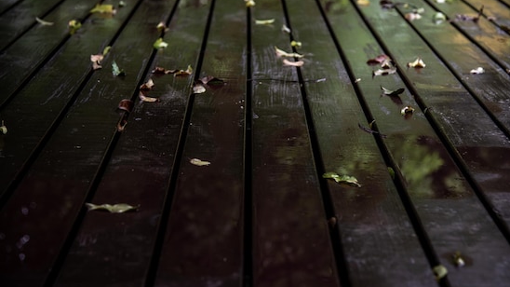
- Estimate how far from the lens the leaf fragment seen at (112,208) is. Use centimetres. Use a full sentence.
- Measured from the camera, the leaf fragment seen at (112,208) is 107.1 cm away.
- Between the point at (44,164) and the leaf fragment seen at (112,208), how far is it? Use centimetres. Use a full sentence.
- distance from the leaf fragment seen at (112,208) to the point at (44,164) is roughly 16.2 cm
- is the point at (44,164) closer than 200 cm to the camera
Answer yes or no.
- yes
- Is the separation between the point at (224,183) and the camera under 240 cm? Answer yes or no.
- yes
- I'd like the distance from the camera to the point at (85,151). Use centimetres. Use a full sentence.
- The camera's distance to the point at (85,151) comes out to 120.1 cm.
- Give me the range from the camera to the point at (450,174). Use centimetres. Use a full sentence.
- Relative to the camera, the point at (450,174) sits at a depth of 116.5 cm.
